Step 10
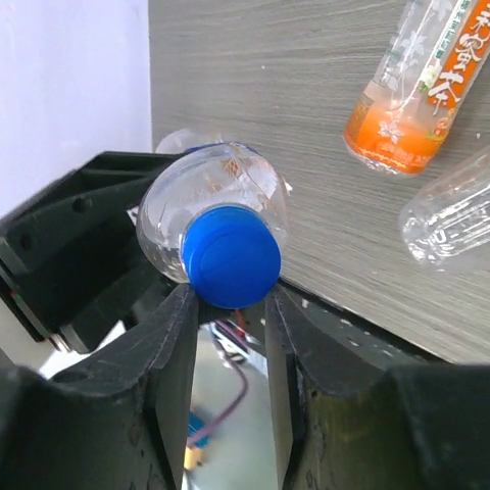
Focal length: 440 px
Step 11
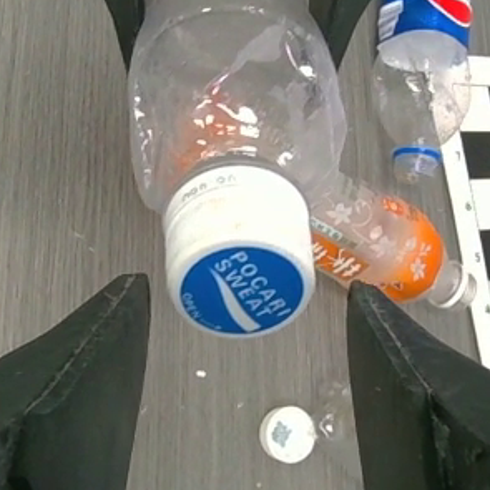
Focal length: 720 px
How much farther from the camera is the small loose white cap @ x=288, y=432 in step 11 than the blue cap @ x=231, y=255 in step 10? 27.5 centimeters.
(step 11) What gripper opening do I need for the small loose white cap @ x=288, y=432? Around 3.3 centimeters.
